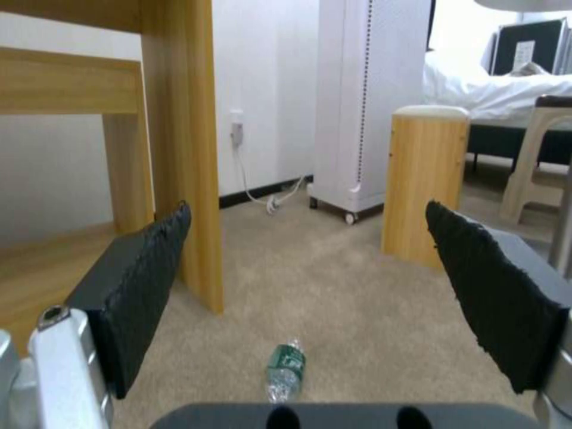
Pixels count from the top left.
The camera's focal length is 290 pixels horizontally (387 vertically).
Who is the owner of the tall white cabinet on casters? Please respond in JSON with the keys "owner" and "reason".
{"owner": null, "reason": "The photo does not show who owns the cabinet, so this cannot be determined."}

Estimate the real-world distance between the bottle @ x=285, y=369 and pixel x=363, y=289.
Approx. 40.9 cm.

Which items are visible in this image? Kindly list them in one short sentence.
In view are a plastic bottle with a green label, wooden furniture, a white cabinet on casters, a white cable, a stool, a bed with white bedding and the gripper's dark jaws.

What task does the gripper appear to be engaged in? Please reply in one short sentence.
The open gripper appears to be approaching an item on the floor, possibly to pick up the plastic bottle.

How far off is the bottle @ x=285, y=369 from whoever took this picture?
Approx. 56.1 cm.

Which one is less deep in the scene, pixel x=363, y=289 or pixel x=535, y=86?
Pixel x=363, y=289.

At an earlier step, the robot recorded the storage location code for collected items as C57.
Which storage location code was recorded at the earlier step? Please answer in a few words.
The code was C57.

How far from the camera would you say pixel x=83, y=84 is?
Approx. 62.2 cm.

